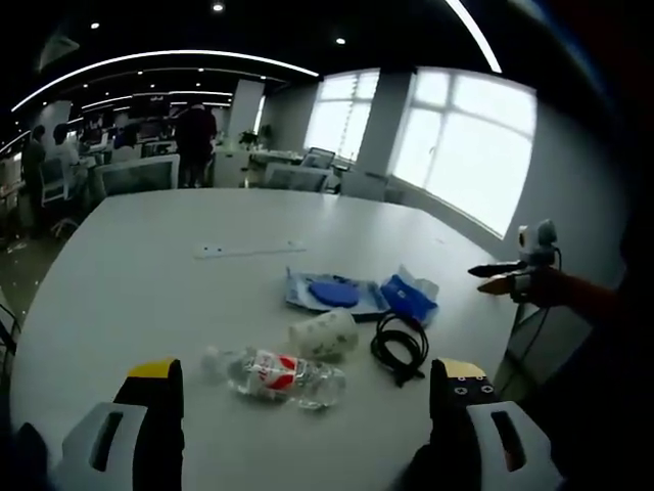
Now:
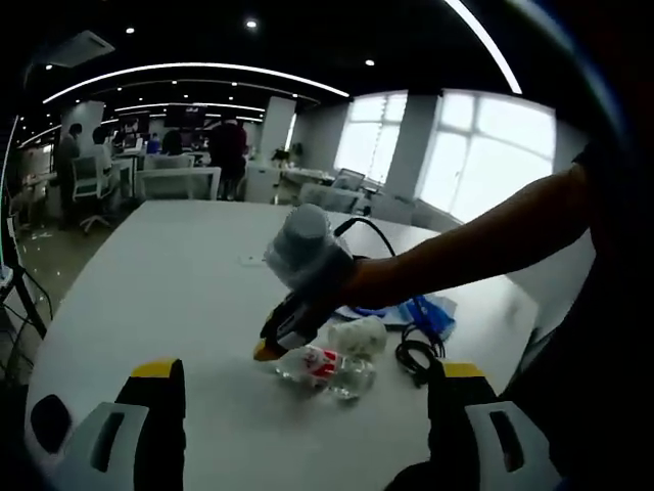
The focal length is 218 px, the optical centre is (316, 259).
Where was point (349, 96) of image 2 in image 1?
[319, 76]
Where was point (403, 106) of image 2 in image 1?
[374, 84]
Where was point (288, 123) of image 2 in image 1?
[256, 105]
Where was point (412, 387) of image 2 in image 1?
[392, 385]
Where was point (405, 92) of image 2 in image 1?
[377, 70]
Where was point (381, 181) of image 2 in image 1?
[352, 159]
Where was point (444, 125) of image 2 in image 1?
[417, 101]
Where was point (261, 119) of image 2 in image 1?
[229, 103]
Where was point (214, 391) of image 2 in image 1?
hidden
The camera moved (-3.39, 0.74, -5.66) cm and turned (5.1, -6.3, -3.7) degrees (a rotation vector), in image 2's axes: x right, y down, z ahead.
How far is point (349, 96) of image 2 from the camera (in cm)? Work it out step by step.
In image 1: (319, 76)
Lens distortion: too large to triangulate
Depth by eye ≈ 389.7 cm
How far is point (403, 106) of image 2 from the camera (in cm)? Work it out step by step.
In image 1: (374, 84)
Lens distortion: too large to triangulate
Depth by eye ≈ 281.6 cm
